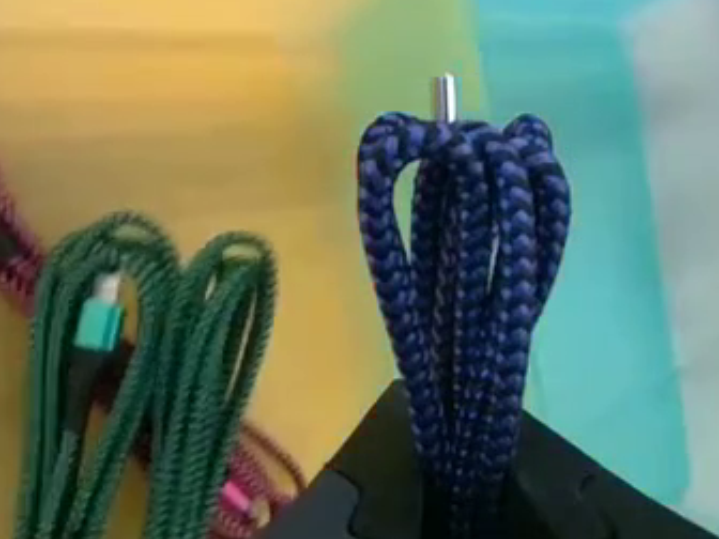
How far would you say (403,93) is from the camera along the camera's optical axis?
19.6 cm

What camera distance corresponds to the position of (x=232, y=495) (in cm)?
18.5

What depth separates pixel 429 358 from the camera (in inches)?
2.98

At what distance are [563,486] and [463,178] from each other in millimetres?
34

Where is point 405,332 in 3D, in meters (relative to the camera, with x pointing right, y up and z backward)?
(0.005, -0.007, -0.076)

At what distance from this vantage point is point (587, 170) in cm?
30.6

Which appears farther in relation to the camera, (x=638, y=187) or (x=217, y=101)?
(x=638, y=187)

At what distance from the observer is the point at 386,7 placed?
0.192m

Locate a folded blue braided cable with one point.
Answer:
(463, 291)

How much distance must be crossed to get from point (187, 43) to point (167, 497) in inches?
4.98

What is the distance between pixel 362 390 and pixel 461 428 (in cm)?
15.9

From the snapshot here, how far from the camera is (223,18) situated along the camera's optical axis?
212mm

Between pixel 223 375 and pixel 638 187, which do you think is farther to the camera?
pixel 638 187

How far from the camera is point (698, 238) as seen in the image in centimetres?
32.7

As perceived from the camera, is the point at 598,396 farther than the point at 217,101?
Yes

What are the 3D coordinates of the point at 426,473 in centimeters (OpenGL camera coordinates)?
(0.7, -2.2, -7.5)

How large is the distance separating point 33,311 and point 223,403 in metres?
0.049

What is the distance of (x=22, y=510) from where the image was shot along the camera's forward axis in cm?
15.1
